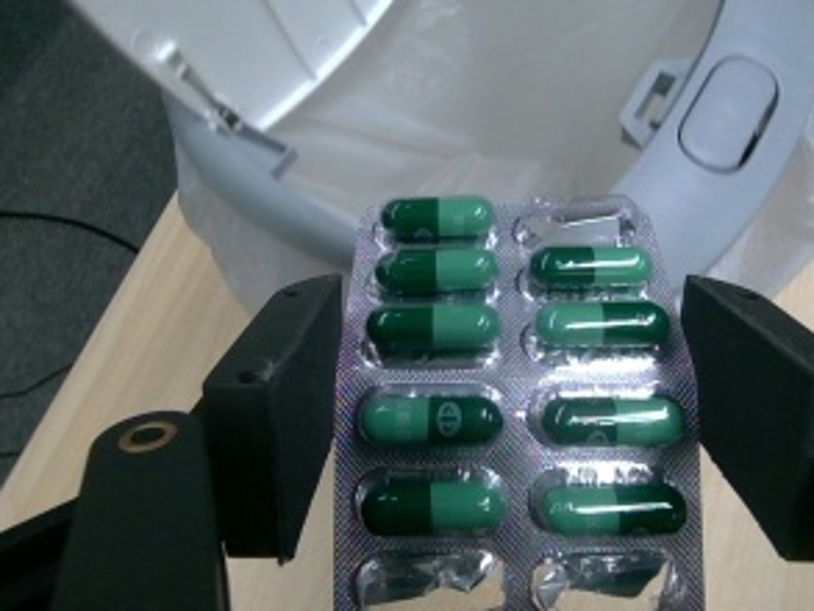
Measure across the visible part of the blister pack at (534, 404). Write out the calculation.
True span ≈ 5.2 cm
Edges: (337, 404), (695, 404)
Span in pixels = 695 - 337 = 358 px
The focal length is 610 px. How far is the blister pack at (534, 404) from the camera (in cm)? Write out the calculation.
Distance = focal length × true span / span in pixels = 610 × 5.2 / 358 = 8.9 cm
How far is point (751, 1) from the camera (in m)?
0.193
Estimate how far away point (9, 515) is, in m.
0.411
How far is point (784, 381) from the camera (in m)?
0.071
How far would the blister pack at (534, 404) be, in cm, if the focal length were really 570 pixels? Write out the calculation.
Distance = focal length × true span / span in pixels = 570 × 5.2 / 358 = 8.3 cm
